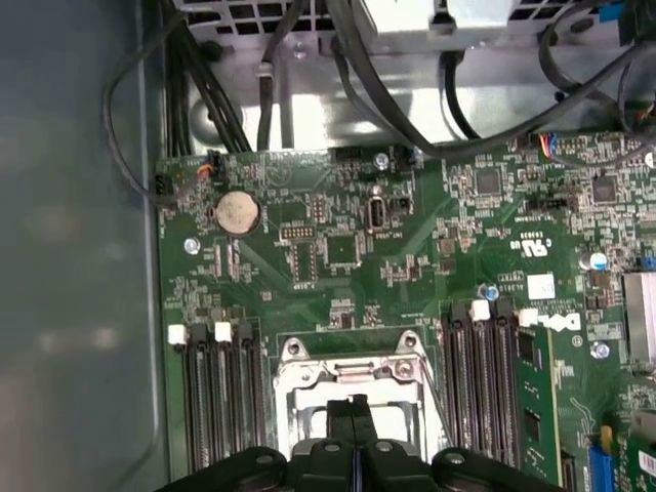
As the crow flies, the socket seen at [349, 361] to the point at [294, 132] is 12.0 cm.
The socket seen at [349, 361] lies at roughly 19.0 cm from the camera.
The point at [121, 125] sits 17.1 cm from the camera.
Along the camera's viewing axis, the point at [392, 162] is 20.0 cm out.
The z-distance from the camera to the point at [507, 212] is 19.9 cm.
